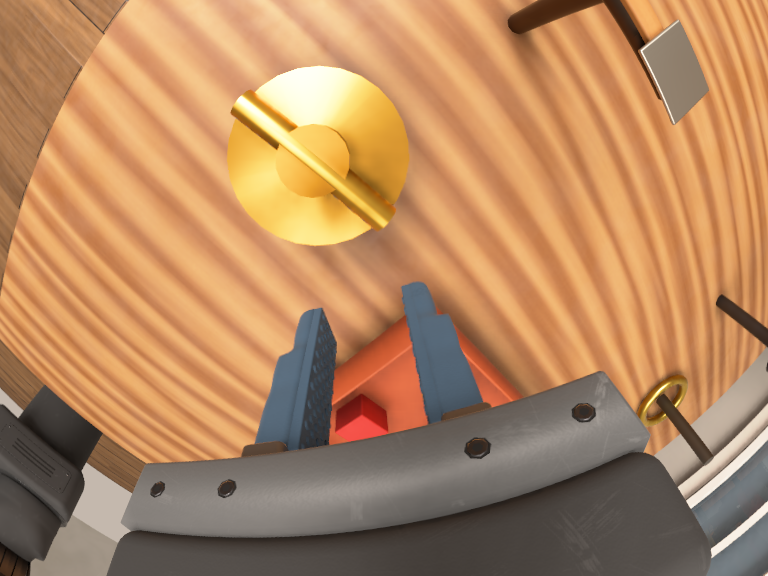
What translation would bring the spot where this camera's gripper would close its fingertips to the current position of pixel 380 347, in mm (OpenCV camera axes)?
(4, 41, 161)

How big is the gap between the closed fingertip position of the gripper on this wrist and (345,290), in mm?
162

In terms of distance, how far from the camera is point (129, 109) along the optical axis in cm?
22.4

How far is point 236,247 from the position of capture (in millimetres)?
289

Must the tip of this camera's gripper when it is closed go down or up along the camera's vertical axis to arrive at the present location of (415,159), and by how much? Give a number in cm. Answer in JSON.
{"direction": "up", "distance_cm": 11.1}

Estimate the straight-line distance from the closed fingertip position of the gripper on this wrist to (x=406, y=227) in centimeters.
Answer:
15.3

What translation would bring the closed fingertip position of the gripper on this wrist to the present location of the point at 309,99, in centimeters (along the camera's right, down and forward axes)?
(-2.9, -10.4, 0.4)

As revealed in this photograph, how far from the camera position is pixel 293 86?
0.509ft

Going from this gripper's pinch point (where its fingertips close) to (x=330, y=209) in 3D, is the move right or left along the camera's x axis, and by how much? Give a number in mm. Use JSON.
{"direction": "left", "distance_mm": 21}

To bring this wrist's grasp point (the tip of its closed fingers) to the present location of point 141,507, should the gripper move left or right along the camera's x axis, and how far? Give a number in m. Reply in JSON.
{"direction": "left", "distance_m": 0.048}

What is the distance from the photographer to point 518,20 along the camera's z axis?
7.88 inches

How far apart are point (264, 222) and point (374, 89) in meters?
0.091

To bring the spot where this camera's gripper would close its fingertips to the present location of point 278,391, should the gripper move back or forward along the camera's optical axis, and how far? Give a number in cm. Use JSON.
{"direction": "back", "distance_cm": 4.7}

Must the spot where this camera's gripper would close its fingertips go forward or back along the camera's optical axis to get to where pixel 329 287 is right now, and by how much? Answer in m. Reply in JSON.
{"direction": "forward", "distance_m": 0.158}

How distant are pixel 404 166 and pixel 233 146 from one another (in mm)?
90

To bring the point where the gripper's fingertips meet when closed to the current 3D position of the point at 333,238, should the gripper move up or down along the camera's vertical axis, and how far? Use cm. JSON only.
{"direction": "up", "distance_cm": 3.9}

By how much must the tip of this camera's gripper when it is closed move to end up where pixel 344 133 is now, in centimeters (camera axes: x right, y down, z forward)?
(-1.2, -8.8, 1.2)

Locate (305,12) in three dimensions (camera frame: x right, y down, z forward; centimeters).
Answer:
(-5.8, -20.4, 20.8)

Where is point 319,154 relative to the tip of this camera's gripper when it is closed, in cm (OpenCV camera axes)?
(-2.3, -7.5, 0.6)

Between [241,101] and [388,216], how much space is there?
0.092 metres
